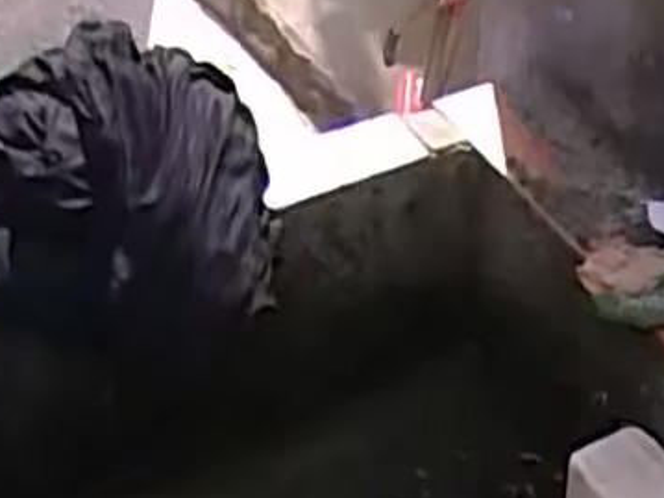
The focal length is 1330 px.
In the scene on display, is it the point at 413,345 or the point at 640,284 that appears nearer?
the point at 640,284

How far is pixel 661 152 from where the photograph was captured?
97.3cm

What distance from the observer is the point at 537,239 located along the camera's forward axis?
1.00 metres

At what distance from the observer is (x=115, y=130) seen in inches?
32.60

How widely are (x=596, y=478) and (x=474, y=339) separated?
19.2 cm

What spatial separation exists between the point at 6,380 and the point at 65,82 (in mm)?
209

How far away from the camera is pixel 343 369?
43.68 inches

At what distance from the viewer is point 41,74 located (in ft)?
3.15

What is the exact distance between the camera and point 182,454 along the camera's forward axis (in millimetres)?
1038

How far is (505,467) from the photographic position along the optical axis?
1.08 m

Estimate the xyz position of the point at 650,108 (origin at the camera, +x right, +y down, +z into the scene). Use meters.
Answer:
(0.231, -0.102, 0.959)

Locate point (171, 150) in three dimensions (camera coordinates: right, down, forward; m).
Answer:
(-0.099, -0.060, 0.826)

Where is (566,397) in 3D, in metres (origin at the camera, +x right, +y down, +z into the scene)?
(0.186, 0.117, 1.043)

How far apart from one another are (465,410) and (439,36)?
4.156ft

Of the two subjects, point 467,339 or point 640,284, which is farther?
point 467,339

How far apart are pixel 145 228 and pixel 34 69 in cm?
24.9

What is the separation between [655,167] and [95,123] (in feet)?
1.37

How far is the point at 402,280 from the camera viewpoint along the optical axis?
106.7 centimetres

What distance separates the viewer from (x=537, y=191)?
3.240 ft

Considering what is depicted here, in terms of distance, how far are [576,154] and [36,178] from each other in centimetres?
42.6
